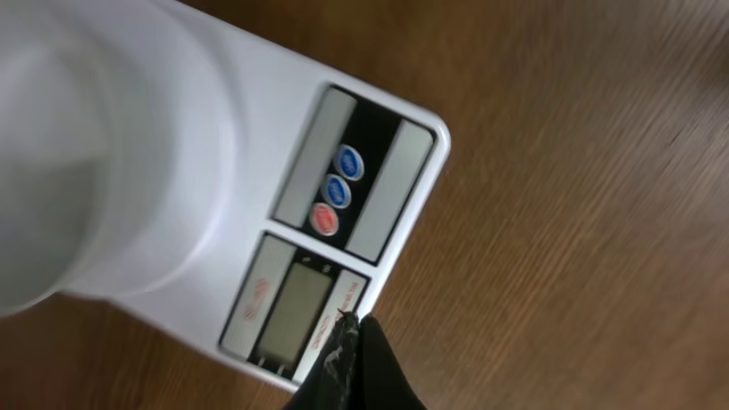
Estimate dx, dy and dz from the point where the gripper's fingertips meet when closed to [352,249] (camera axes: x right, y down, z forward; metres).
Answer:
(-0.005, -0.013, 0.079)

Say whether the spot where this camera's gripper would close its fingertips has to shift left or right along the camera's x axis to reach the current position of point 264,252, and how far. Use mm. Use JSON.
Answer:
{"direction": "left", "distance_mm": 47}

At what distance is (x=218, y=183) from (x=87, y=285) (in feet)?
0.27

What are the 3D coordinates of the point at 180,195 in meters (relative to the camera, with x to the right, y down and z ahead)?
(-0.082, -0.005, 0.163)

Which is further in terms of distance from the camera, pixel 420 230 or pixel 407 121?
pixel 420 230

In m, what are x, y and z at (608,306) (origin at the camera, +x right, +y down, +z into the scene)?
(0.115, 0.048, 0.174)

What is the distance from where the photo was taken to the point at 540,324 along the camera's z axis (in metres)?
0.18

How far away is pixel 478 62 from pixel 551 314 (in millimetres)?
126

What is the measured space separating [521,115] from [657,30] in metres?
0.07

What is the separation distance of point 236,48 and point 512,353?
0.645 feet

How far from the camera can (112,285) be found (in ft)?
0.57

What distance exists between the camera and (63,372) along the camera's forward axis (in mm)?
232

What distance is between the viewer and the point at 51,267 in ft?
0.51

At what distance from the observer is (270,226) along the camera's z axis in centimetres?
17.4

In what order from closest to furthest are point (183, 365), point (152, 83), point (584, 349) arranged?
1. point (152, 83)
2. point (584, 349)
3. point (183, 365)

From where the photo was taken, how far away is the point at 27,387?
0.782 feet

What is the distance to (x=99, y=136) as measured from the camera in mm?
162

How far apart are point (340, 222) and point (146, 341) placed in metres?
0.15

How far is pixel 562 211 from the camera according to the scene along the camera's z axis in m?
0.17

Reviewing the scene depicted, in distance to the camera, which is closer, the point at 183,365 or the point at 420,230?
the point at 420,230

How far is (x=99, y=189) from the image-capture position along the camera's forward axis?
16.5 centimetres

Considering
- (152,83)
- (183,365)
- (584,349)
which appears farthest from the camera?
(183,365)

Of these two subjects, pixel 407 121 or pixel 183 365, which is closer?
pixel 407 121

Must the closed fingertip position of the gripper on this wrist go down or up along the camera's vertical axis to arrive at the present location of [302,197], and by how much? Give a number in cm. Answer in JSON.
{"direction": "up", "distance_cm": 3.7}

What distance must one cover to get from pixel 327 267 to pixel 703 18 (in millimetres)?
196

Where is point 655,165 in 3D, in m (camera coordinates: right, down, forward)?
(0.130, -0.018, 0.164)

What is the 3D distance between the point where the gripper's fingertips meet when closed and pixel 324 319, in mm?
89
